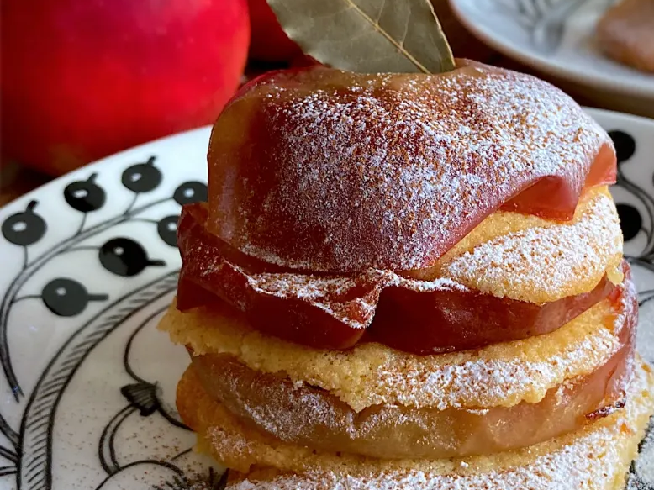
What's the overall length of the crumbly cake crust @ 419,371 in centimeters? Tell me briefly.
Looks like 6.9 cm.
Estimate depth: the layered apple dessert @ 414,317. [centimeters] Tell me briefly.
The layered apple dessert @ 414,317 sits about 21.7 cm away.
What distance is the crumbly cake crust @ 419,371 from the camera at in centimeters? Tell me briefly.
22.1 cm from the camera.
What's the span of the caramelized apple top @ 392,165 along its longest direction in centimeters? Tell me briefly.
It measures roughly 6.4 cm.
